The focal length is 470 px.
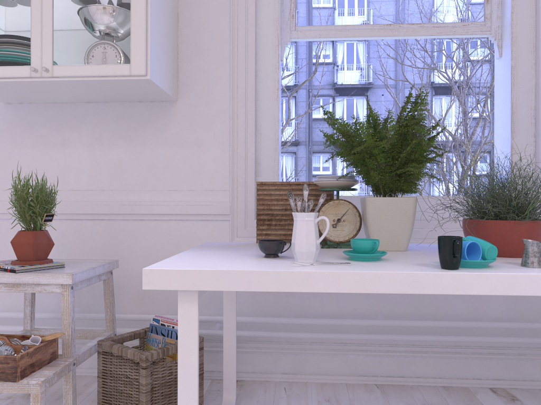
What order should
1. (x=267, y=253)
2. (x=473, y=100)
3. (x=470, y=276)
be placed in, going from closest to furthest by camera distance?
(x=470, y=276) < (x=267, y=253) < (x=473, y=100)

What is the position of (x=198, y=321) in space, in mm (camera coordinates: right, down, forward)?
(-175, 291, 1138)

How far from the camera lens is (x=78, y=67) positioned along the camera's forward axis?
1752 mm

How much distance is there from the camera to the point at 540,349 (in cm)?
202

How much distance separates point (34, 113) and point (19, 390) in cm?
130

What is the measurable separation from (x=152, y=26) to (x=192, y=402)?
4.41ft

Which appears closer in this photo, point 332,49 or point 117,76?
point 117,76

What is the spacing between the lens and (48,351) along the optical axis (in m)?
1.50

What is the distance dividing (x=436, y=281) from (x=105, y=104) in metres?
1.70

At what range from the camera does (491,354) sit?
202 centimetres

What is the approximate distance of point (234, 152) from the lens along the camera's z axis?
210 centimetres

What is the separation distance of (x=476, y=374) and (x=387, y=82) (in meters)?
2.28

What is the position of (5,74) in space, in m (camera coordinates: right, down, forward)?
(-1.00, -0.49, 1.77)

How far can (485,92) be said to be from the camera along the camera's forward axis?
17.3 ft

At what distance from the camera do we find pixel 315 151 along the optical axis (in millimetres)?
5413

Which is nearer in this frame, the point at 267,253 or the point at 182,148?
the point at 267,253

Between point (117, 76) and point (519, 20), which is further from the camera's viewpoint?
point (519, 20)

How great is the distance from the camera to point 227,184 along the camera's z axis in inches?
83.2

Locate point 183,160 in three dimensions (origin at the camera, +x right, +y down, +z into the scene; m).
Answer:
(-0.40, -0.19, 2.13)

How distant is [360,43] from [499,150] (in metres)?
3.57

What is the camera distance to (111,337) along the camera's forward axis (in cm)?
174

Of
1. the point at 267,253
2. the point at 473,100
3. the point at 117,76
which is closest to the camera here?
the point at 267,253

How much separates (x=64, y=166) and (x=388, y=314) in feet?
5.30
